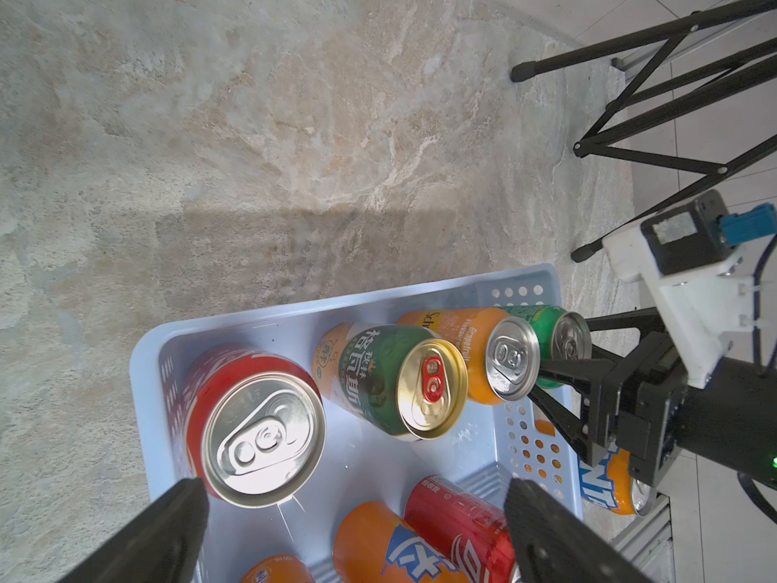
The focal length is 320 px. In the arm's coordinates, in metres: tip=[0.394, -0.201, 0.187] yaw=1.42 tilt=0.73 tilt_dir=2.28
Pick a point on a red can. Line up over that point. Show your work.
Red can: at (249, 399)
Going straight down, the gripper lands at: (292, 434)
Offset right in the picture ~ -0.019 m
Offset up in the picture ~ 0.016 m
Picture right, in the arm's axes = (cos(yaw), sin(yaw)) = (cos(1.42), sin(1.42)) = (0.150, 0.989)
Picture up, in the arm's axes = (-sin(yaw), cos(yaw)) = (-0.989, 0.150)
Move = offset right * picture right + offset up * picture up = -0.019 * (0.150, 0.989) + 0.016 * (-0.989, 0.150) = (-0.019, -0.016) m
Goal = tip + move = (0.394, -0.201) + (-0.019, -0.016) = (0.375, -0.217) m
Length of the move = sqrt((-0.019)**2 + (-0.016)**2) = 0.025 m
Lined up already (within 0.02 m)? 0.025 >= 0.02, so no
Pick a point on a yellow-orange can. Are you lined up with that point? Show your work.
Yellow-orange can: at (495, 338)
Going straight down, the gripper lands at: (292, 434)
Offset right in the picture ~ 0.133 m
Offset up in the picture ~ 0.037 m
Picture right, in the arm's axes = (cos(yaw), sin(yaw)) = (cos(1.42), sin(1.42)) = (0.150, 0.989)
Picture up, in the arm's axes = (-sin(yaw), cos(yaw)) = (-0.989, 0.150)
Move = offset right * picture right + offset up * picture up = 0.133 * (0.150, 0.989) + 0.037 * (-0.989, 0.150) = (-0.017, 0.137) m
Goal = tip + move = (0.394, -0.201) + (-0.017, 0.137) = (0.377, -0.064) m
Length of the move = sqrt((-0.017)**2 + 0.137**2) = 0.138 m
Lined up (within 0.02 m)? 0.138 >= 0.02, so no
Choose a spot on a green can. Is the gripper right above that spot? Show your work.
Green can: at (560, 326)
Going straight down, the gripper lands at: (292, 434)
Offset right in the picture ~ 0.204 m
Offset up in the picture ~ 0.045 m
Picture right, in the arm's axes = (cos(yaw), sin(yaw)) = (cos(1.42), sin(1.42)) = (0.150, 0.989)
Picture up, in the arm's axes = (-sin(yaw), cos(yaw)) = (-0.989, 0.150)
Move = offset right * picture right + offset up * picture up = 0.204 * (0.150, 0.989) + 0.045 * (-0.989, 0.150) = (-0.014, 0.209) m
Goal = tip + move = (0.394, -0.201) + (-0.014, 0.209) = (0.380, 0.008) m
Length of the move = sqrt((-0.014)**2 + 0.209**2) = 0.209 m
Lined up (within 0.02 m)? 0.209 >= 0.02, so no
